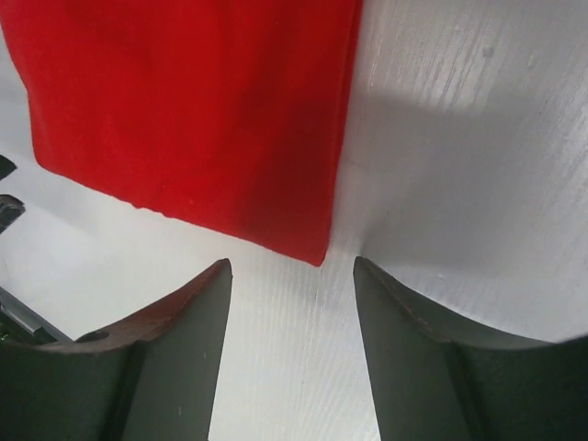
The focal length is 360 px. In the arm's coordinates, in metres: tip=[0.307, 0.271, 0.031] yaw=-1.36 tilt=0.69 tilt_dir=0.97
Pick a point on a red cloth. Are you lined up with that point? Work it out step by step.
Red cloth: pixel (197, 110)
Where the gripper would land if lowered straight down: (306, 252)
Error right in the image ≈ -0.036 m
Error up in the image ≈ 0.059 m
Image right, in the arm's axes = (cos(yaw), sin(yaw)) = (cos(-1.36), sin(-1.36)) = (0.209, -0.978)
Image up, in the arm's axes = (-sin(yaw), cos(yaw)) = (0.978, 0.209)
Move = error right · image right + error up · image up = -0.036 · (0.209, -0.978) + 0.059 · (0.978, 0.209) = (0.050, 0.048) m
Goal = tip + move = (0.307, 0.271) + (0.050, 0.048) = (0.357, 0.319) m
Length of the move = √(0.050² + 0.048²) = 0.069 m
Lined up (within 0.02 m)? 0.069 ≥ 0.02, so no
